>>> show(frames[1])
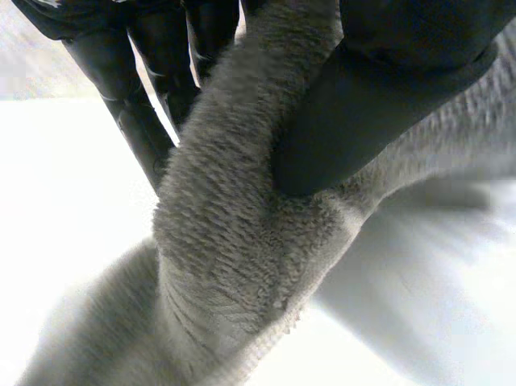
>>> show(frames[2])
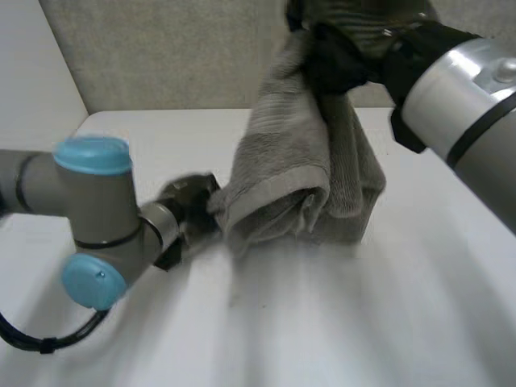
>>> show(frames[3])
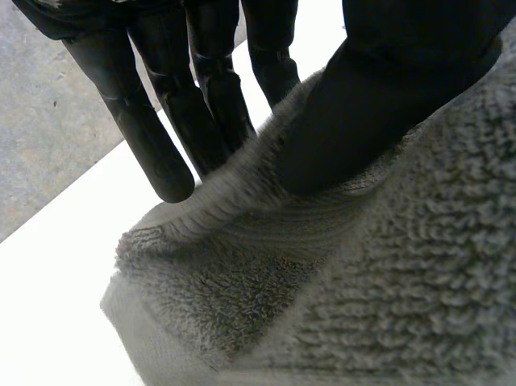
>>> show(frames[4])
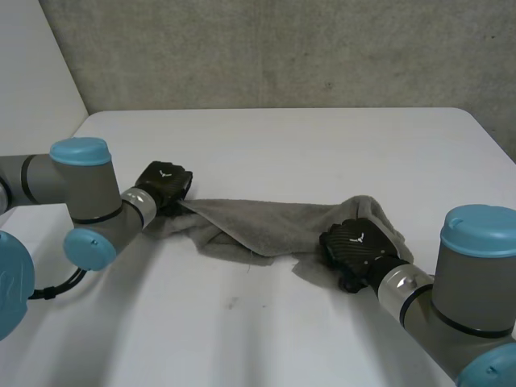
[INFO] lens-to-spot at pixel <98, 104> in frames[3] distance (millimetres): 488
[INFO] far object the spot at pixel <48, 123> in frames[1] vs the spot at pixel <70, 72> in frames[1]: spot at pixel <70, 72> in frames[1]
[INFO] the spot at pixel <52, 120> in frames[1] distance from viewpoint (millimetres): 465
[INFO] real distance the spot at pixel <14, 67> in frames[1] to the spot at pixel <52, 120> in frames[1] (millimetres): 129
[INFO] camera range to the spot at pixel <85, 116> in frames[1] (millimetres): 481
